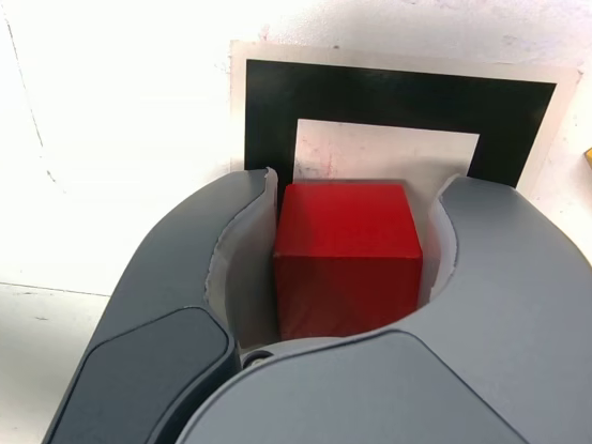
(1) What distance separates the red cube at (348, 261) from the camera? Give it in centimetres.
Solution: 11.4 centimeters.
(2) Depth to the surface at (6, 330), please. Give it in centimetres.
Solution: 20.8 centimeters.
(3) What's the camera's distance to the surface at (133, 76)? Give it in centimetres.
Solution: 13.7 centimeters.
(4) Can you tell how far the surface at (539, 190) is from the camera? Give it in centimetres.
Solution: 15.2 centimeters.
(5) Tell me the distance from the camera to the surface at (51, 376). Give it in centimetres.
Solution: 22.6 centimeters.
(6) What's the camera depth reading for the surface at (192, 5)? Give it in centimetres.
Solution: 12.5 centimeters.
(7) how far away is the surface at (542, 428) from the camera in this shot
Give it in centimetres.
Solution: 5.2 centimeters.
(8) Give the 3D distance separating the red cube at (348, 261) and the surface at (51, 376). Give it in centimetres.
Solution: 20.2 centimeters.
